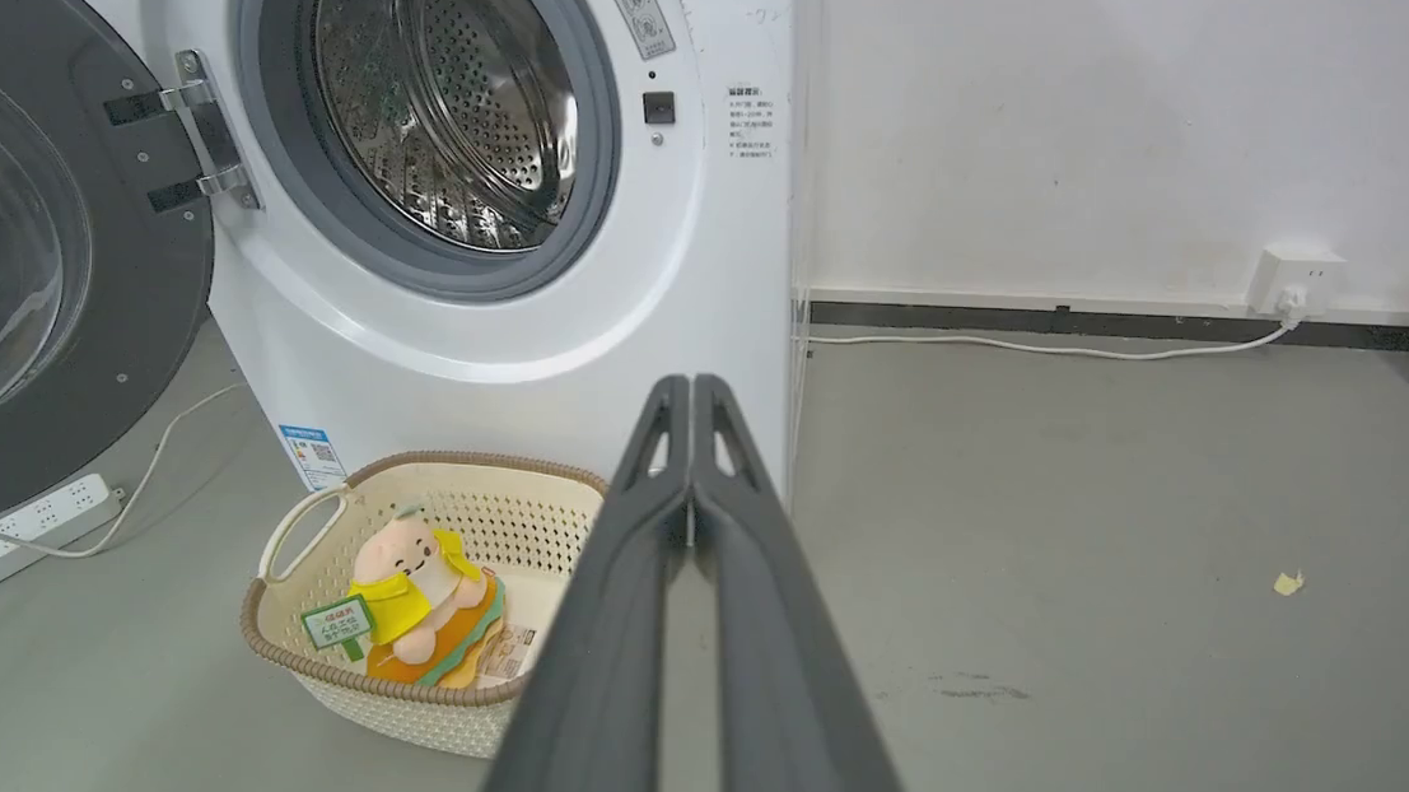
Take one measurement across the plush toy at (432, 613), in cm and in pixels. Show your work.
Physical span ≈ 13.4 cm
Edge pixels: (353, 575), (485, 639)
Apparent span = √((485 − 353)² + (639 − 575)²) = 147 px
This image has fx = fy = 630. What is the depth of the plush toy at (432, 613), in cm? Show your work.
Depth = focal length × physical span ÷ apparent span = 630 × 13.4 ÷ 147 = 57.4 cm
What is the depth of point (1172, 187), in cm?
84.9
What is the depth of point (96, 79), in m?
0.460
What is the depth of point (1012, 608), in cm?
61.7
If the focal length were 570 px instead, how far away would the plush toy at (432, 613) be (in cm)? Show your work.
Depth = focal length × physical span ÷ apparent span = 570 × 13.4 ÷ 147 = 52.0 cm
